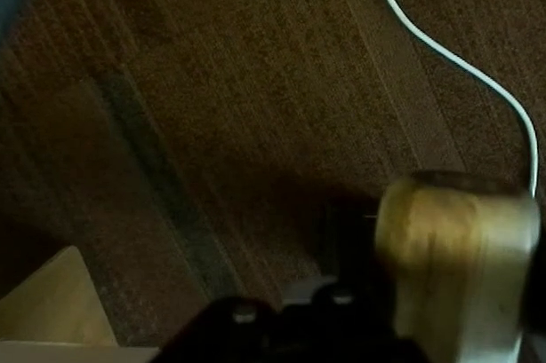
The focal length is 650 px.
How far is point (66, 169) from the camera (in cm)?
95.3
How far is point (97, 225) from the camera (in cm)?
97.6
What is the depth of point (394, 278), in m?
0.139
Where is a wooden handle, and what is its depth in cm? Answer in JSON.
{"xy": [455, 238], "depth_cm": 13.5}
